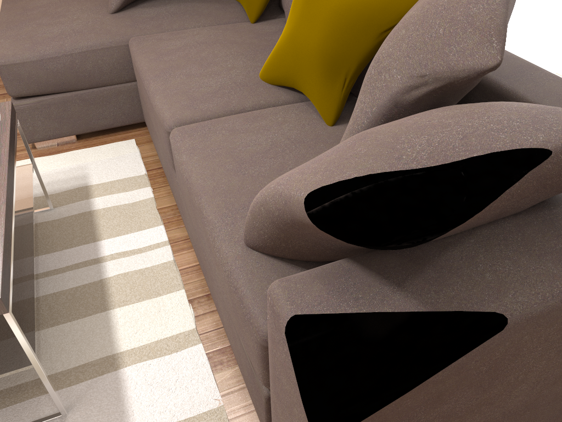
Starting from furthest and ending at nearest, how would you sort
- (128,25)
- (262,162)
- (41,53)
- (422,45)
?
1. (128,25)
2. (41,53)
3. (262,162)
4. (422,45)

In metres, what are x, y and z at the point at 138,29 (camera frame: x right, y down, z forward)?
(-0.76, -0.96, 2.58)

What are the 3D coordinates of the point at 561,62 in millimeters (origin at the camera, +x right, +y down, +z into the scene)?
(1091, -576, 1896)

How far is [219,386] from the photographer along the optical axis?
159 centimetres

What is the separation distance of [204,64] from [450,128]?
147 centimetres

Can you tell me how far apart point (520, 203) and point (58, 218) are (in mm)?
1965

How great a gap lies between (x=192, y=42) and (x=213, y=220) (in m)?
1.33

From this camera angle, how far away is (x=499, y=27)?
1.09 meters

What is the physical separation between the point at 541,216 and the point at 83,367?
57.5 inches

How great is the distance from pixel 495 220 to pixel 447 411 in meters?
0.41

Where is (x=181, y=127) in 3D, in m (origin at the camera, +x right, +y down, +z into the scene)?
(-0.37, -0.31, 1.80)

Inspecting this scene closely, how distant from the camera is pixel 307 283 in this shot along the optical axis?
36.3 inches

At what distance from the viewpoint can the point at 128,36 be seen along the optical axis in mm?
2541

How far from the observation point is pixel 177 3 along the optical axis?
9.30ft

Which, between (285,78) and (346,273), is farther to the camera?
(285,78)

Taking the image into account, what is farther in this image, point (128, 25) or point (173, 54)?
point (128, 25)

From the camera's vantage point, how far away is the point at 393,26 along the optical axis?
162 cm

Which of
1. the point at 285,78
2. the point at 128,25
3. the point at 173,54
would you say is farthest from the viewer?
the point at 128,25

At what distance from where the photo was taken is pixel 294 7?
1.86m

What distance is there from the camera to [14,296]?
5.05 ft

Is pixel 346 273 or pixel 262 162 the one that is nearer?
pixel 346 273

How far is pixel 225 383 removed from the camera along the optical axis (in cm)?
160

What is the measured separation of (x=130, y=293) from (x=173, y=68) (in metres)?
1.00
